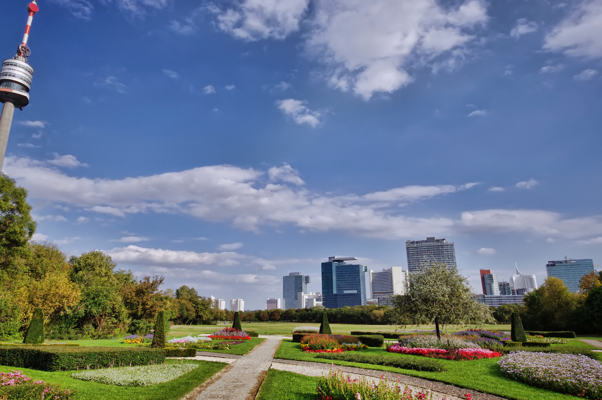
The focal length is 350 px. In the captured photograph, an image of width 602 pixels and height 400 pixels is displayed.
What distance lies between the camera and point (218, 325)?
6569cm

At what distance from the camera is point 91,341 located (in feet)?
90.4

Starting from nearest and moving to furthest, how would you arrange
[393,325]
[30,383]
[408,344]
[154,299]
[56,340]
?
[30,383], [408,344], [56,340], [154,299], [393,325]

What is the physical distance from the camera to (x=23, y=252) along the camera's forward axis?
106ft

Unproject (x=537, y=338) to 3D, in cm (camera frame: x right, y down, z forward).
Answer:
(2129, 1254, 3334)

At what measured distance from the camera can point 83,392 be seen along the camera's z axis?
36.5 ft

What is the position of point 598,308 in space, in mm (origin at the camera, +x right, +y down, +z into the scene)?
(33793, 12274, 42208)

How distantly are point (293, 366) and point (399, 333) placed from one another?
2279 centimetres

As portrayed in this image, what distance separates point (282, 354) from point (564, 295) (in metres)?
45.7

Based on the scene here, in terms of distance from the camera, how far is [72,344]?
22.3 m

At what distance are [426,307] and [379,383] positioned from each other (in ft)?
52.9

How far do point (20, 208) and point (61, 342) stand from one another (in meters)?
15.1

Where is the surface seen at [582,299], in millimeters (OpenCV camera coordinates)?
(36158, 12787, 47662)

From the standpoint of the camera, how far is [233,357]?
21.6 m

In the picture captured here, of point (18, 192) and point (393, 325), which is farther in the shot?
point (393, 325)

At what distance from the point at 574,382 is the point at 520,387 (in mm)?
1629

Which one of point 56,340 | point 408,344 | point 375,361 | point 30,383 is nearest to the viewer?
point 30,383

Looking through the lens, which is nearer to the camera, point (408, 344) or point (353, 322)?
point (408, 344)

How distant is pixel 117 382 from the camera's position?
41.7ft

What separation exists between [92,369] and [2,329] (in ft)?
66.6

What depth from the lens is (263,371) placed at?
16.4 m

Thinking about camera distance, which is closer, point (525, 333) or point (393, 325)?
point (525, 333)

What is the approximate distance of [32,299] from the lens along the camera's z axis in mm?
27540
